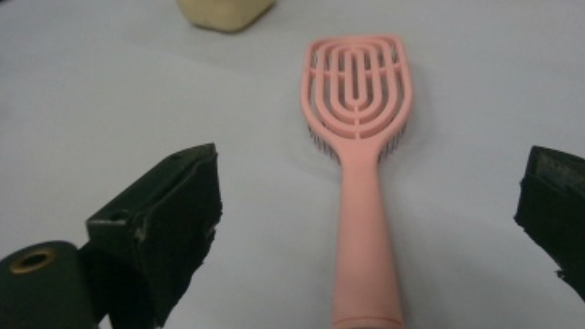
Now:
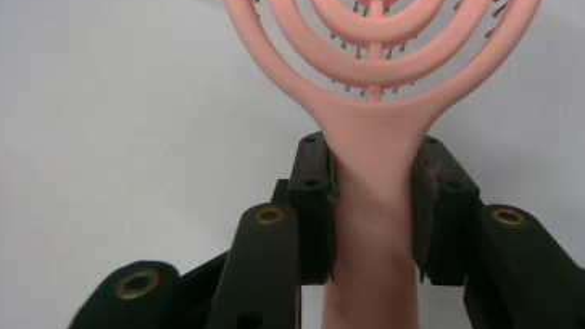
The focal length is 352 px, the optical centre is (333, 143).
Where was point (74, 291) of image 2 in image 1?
hidden
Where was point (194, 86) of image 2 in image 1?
[198, 112]
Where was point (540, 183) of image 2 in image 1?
[442, 146]
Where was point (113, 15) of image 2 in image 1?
[139, 75]
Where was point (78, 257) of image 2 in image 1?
hidden
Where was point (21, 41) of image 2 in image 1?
[69, 96]
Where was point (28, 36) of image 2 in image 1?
[74, 93]
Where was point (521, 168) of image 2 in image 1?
[428, 139]
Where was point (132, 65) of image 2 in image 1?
[152, 103]
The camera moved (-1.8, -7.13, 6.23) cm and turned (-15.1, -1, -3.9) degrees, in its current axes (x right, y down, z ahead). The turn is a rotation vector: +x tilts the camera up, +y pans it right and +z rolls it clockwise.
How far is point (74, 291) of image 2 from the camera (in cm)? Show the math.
In image 1: hidden, so can't triangulate
Depth by eye: about 15.8 cm
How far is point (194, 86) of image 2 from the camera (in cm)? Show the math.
In image 1: (198, 112)
Lens distortion: small
Corrected for the turn = (198, 112) rotated by (15.1, 1, 3.9) degrees = (202, 5)
Shift in y = 5 - 86 = -81 px
Pixels from centre = 5 - 143 = -138 px
Depth = (focal length * move down - pixels from centre * move ahead) / shift = (352 * (-7.13) - (-138) * 6.23) / (-81) = (-2509.76 - (-859.74)) / (-81) = -1650.02 / (-81) = 20.4 cm
